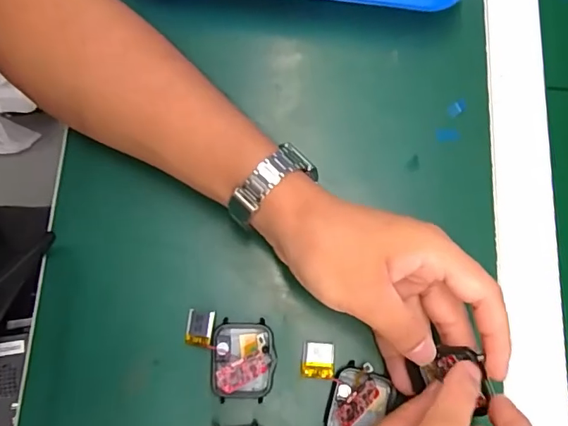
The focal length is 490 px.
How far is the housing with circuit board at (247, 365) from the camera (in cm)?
30.0
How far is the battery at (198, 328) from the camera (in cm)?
30.4
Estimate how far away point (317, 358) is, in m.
0.298
